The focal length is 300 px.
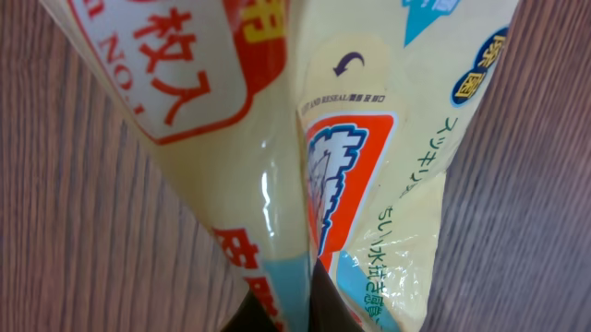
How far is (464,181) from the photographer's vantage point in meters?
0.15

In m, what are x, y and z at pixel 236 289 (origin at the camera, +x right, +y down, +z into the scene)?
(-0.032, 0.070, 0.169)

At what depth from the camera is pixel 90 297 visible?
17.5 cm

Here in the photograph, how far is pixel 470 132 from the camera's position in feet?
0.48

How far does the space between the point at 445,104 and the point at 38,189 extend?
21.9 cm

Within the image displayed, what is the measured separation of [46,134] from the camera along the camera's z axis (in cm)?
16.0

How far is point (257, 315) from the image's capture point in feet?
0.20

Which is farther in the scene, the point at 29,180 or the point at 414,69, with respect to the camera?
the point at 29,180

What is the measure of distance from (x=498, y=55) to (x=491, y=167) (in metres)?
0.05

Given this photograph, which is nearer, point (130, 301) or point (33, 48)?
point (33, 48)

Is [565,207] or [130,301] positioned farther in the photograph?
[130,301]

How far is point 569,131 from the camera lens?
14.5 centimetres

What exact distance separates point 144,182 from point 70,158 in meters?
0.04

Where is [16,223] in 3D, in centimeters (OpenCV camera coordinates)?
(-15.8, 3.4, 16.9)

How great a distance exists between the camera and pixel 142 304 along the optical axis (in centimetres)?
17.4

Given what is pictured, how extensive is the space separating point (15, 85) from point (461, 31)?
0.735ft

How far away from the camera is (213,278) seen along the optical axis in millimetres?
169
